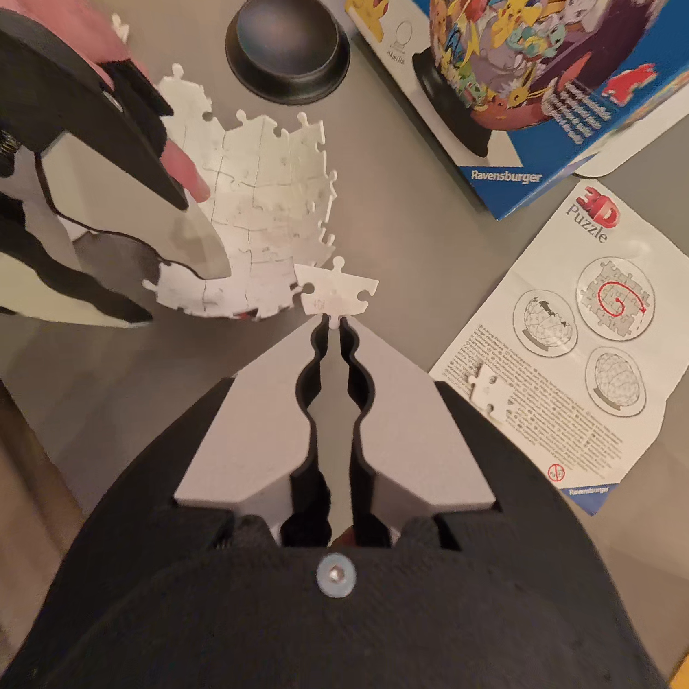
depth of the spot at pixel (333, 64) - 24 centimeters
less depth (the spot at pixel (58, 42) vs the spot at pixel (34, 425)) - the spot at pixel (58, 42)
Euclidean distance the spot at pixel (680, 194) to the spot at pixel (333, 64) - 29 centimeters
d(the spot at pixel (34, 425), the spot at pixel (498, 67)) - 34 centimeters
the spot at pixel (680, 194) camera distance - 27 centimeters
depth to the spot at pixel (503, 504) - 6 centimeters
